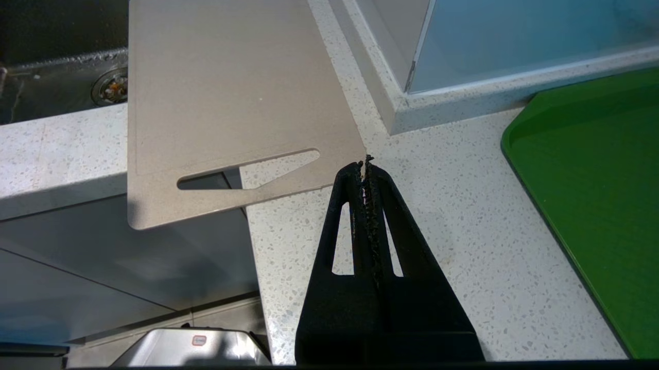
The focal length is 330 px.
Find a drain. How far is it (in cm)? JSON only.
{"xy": [110, 86], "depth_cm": 72.3}
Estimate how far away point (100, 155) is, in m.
0.370
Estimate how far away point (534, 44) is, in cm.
33.0
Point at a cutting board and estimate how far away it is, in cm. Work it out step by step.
Pixel: (237, 99)
Opposite edges: (128, 114), (351, 114)
Apparent size = 351 - 128 = 223 px
Real size ≈ 26.1 cm
Distance from the camera = focal length * real size / apparent size = 330 * 26.1 / 223 = 38.6 cm
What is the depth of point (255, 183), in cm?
35.1
